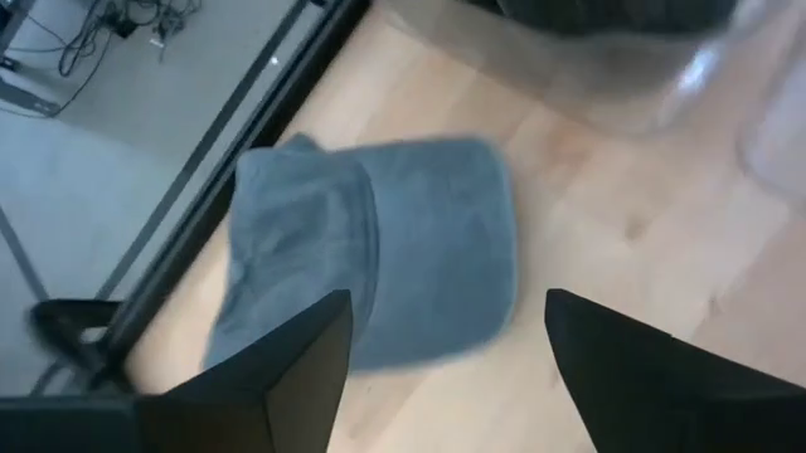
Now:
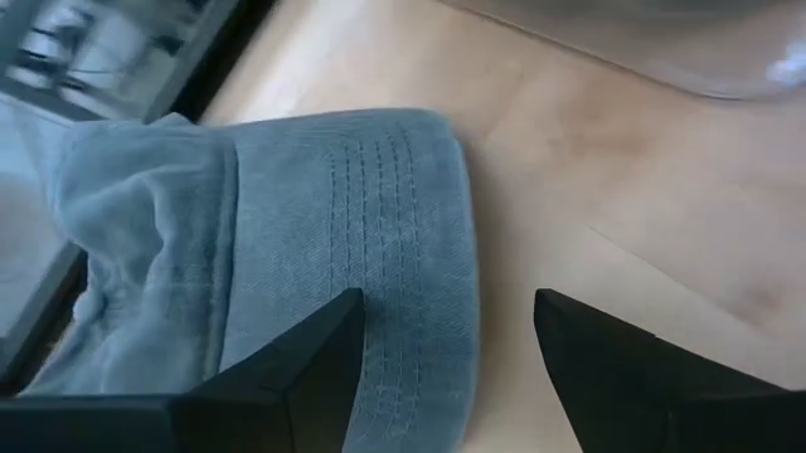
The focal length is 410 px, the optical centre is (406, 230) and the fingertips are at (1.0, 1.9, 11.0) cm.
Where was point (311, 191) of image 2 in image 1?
[419, 189]
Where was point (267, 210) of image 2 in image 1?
[394, 201]
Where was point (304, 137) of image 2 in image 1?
[407, 159]
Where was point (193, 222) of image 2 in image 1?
[353, 209]
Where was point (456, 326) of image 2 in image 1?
[506, 253]
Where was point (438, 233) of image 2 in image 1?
[494, 207]
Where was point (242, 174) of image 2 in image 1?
[372, 181]
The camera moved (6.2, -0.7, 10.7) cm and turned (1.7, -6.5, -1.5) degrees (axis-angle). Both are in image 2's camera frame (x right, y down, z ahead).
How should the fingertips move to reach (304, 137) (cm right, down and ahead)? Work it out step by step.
In image 1: (407, 159)
Lens distortion: small
Corrected for the turn = (407, 159) rotated by (-1.7, 6.5, 1.5) degrees = (455, 172)
Disparity in x = 455 - 304 = 151 px
Pixels from centre = 455 - 406 = 49 px
Depth = (focal length · move right - pixels from centre · move ahead) / disparity = (410 · 6.2 - 49 · 10.7) / 151 = (2542 - 524.3) / 151 = 2017.7 / 151 = 13.4 cm
Right of the camera = (x - centre x) · depth / focal length = (304 - 406) · 13.4 / 410 = -3.3 cm
Down from the camera = (y - centre y) · depth / focal length = (137 - 230) · 13.4 / 410 = -3.0 cm
From the fingertips = (right, down, depth) - fingertips = (-3.3, -3.0, 13.4) - (1.0, 1.9, 11.0) = (-4.3, -4.9, 2.4) cm
If I closed now, would that point be between the fingertips? no
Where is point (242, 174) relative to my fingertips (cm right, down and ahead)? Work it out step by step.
In image 1: (372, 181)
Lens distortion: small
Corrected for the turn = (372, 181) rotated by (-1.7, 6.5, 1.5) degrees = (420, 193)
Disparity in x = 420 - 242 = 178 px
Pixels from centre = 420 - 406 = 14 px
Depth = (focal length · move right - pixels from centre · move ahead) / disparity = (410 · 6.2 - 14 · 10.7) / 178 = (2542 - 149.8) / 178 = 2392.2 / 178 = 13.4 cm
Right of the camera = (x - centre x) · depth / focal length = (242 - 406) · 13.4 / 410 = -5.4 cm
Down from the camera = (y - centre y) · depth / focal length = (174 - 230) · 13.4 / 410 = -1.8 cm
From the fingertips = (right, down, depth) - fingertips = (-5.4, -1.8, 13.4) - (1.0, 1.9, 11.0) = (-6.4, -3.7, 2.4) cm
If I closed now, would that point be between the fingertips? no
